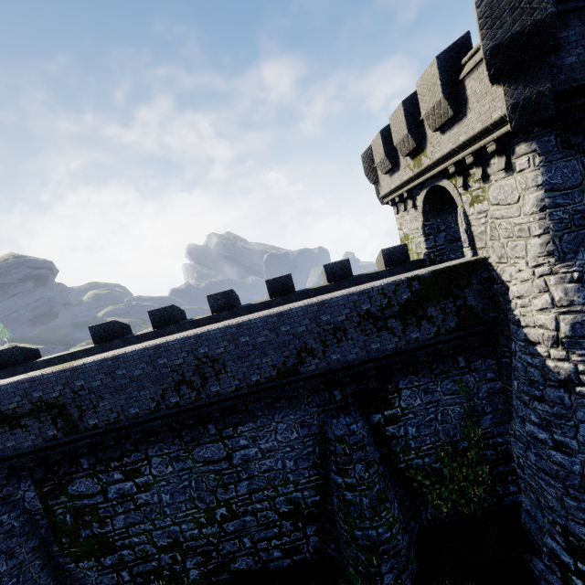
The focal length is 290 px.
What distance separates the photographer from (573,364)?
7.97 meters

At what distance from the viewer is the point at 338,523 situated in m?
10.9

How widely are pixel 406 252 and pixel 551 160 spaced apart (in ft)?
23.7

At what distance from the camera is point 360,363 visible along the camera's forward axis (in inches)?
422

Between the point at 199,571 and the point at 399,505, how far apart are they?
847cm

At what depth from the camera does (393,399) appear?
11.4 m

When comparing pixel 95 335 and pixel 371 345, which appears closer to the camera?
pixel 371 345

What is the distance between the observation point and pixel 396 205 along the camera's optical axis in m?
16.4

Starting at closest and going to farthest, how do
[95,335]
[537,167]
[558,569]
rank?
[537,167] < [558,569] < [95,335]

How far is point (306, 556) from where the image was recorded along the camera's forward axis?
39.1 feet

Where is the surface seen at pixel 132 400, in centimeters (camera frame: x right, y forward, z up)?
(-575, 1049, -389)

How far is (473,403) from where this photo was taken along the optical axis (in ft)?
37.8

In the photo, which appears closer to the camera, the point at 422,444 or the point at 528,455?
the point at 528,455

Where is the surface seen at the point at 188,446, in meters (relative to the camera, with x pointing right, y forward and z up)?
(-4.00, 11.27, -5.93)

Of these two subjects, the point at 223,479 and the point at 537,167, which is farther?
the point at 223,479

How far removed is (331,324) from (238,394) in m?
4.20

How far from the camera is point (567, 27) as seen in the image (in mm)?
6898

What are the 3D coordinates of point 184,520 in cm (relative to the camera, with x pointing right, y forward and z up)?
(-428, 1155, -901)

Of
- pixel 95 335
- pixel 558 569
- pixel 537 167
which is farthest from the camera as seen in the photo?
pixel 95 335

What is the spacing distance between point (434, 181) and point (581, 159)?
5010mm

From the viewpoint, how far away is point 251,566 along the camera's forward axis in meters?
11.9

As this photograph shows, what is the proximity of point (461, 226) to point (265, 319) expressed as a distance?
821 cm

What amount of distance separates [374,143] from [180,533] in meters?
19.5
